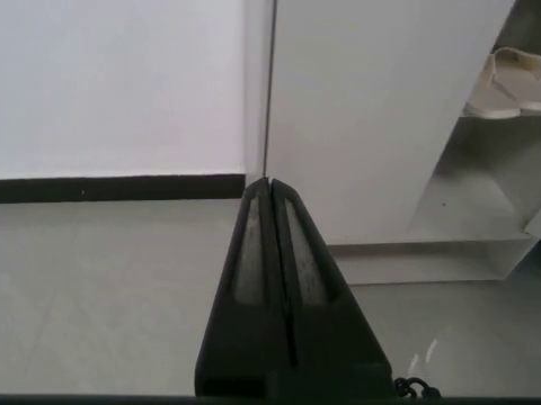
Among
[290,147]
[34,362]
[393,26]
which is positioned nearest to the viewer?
[393,26]

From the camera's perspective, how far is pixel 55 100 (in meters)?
0.602

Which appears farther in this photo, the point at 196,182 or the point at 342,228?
the point at 196,182

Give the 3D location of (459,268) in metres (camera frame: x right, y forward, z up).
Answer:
(0.346, 0.704, -0.122)

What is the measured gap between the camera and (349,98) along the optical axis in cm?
40.5

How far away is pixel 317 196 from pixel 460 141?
0.398 meters

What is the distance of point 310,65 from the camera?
1.224ft

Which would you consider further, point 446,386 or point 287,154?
point 446,386

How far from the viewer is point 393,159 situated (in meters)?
0.472

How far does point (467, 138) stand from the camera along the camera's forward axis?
0.739 m

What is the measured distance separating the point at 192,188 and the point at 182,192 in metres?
0.024

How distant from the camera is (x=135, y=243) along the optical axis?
2.227ft

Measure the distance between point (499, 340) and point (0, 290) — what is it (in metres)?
0.843

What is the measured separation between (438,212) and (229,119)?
1.282ft

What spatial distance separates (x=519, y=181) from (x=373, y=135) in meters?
0.334

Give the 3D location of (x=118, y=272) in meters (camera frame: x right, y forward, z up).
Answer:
(-0.273, 0.635, -0.126)

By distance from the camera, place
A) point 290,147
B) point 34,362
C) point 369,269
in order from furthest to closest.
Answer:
point 369,269, point 34,362, point 290,147

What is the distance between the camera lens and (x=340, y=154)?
0.455 meters

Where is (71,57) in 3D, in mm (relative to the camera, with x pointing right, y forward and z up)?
(-319, 563, 233)

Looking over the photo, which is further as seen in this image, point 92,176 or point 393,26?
point 92,176

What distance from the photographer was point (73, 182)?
2.298 feet

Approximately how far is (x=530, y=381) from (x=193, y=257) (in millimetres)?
568

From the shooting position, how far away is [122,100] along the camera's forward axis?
2.029 ft
